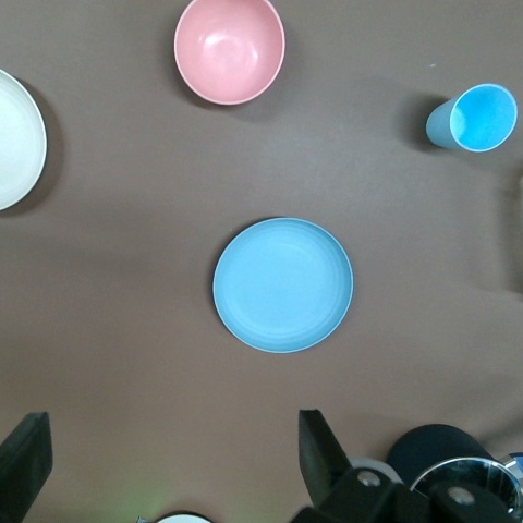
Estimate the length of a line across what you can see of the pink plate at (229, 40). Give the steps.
Actual size ≈ 13.4 cm
Edge pixels: (174, 52), (283, 52)
Size in the image = 283 − 174 = 109 px
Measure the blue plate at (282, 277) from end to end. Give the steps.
Actual size ≈ 20.1 cm
Edge pixels: (214, 285), (352, 285)
Size in the image = 352 − 214 = 138 px
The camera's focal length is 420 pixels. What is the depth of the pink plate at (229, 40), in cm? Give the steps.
Distance from the camera = focal length × actual size ÷ size in the image = 420 × 13.4 ÷ 109 = 51.6 cm
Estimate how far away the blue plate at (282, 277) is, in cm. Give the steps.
Distance from the camera = focal length × actual size ÷ size in the image = 420 × 20.1 ÷ 138 = 61.2 cm
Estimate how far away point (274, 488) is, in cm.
70.1
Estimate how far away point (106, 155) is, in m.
0.593
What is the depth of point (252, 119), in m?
0.578
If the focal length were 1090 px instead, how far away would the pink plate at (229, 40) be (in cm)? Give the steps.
Distance from the camera = focal length × actual size ÷ size in the image = 1090 × 13.4 ÷ 109 = 134.0 cm
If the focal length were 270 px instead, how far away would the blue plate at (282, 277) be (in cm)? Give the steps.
Distance from the camera = focal length × actual size ÷ size in the image = 270 × 20.1 ÷ 138 = 39.3 cm
